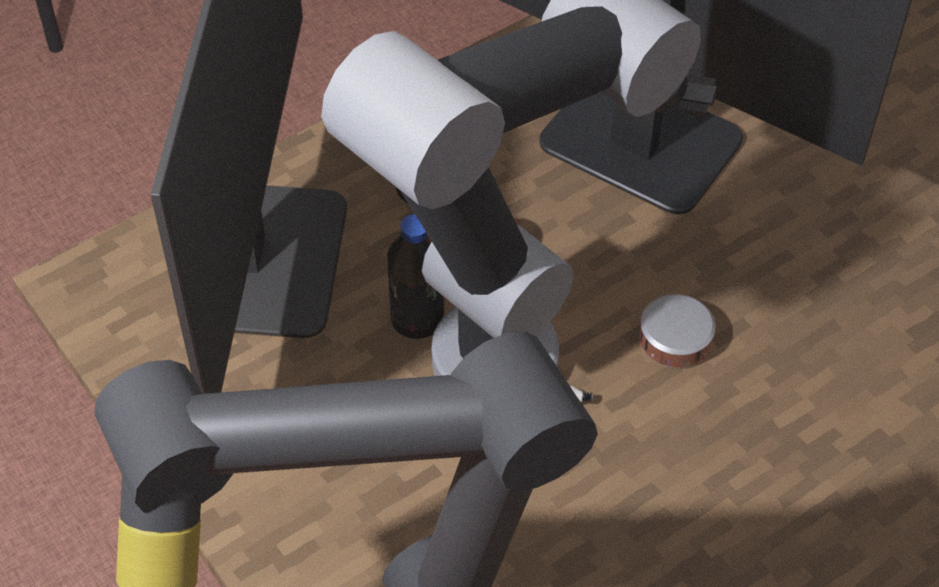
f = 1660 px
[request] Length of the straight line joining the can near (676, 331) and the bottle near (411, 285)?
(A) 2.5 feet (B) 1.0 feet (C) 0.6 feet (D) 1.6 feet
[reply] (B) 1.0 feet
[request] camera to the bottle near (411, 285) distance pls
(A) 3.0 feet (B) 1.5 feet (C) 6.0 feet
[reply] (C) 6.0 feet
[request] Estimate the real-world distance between the monitor near (230, 190) and the spot at pixel (301, 270).
(A) 0.9 feet (B) 0.5 feet
[reply] (A) 0.9 feet
[request] Where along the depth axis is the can near (676, 331), counting from the camera?
(A) 6.2 feet (B) 10.0 feet
[reply] (A) 6.2 feet
[request] Any idea how far the spot at pixel (891, 549) is from the spot at pixel (623, 114)?
(A) 2.0 feet (B) 1.2 feet
[reply] (A) 2.0 feet
[request] From where this photo was taken, how far away is the spot at pixel (301, 270)?
(A) 14.1 feet (B) 6.4 feet
[reply] (B) 6.4 feet
[request] For this image, determine the depth of the monitor near (230, 190).
(A) 5.6 feet (B) 2.9 feet
[reply] (A) 5.6 feet
[request] closer to camera: the spot at pixel (171, 86) or the spot at pixel (623, 114)?
(A) the spot at pixel (623, 114) (B) the spot at pixel (171, 86)
[reply] (A) the spot at pixel (623, 114)
